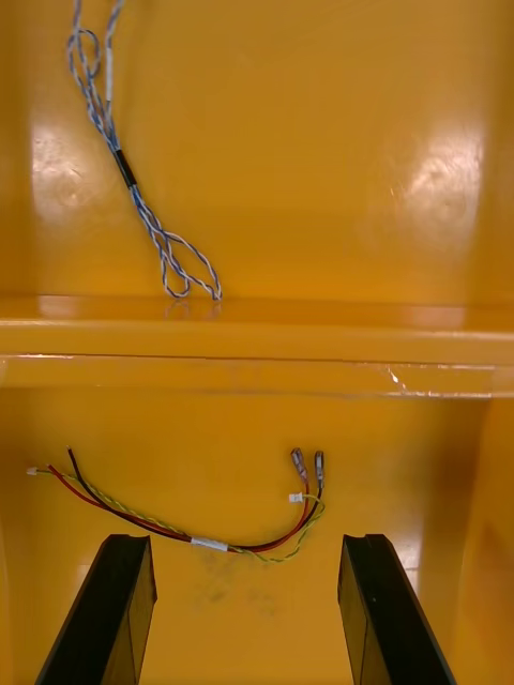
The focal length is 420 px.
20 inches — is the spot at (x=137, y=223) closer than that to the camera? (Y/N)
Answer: Y.
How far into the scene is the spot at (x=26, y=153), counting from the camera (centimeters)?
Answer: 22 centimeters.
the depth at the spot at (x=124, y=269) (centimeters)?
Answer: 24 centimeters.
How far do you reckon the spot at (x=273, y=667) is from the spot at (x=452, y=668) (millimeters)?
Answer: 121 millimeters.
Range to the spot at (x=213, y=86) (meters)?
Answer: 0.22 meters.
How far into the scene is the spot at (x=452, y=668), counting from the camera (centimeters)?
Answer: 28 centimeters.
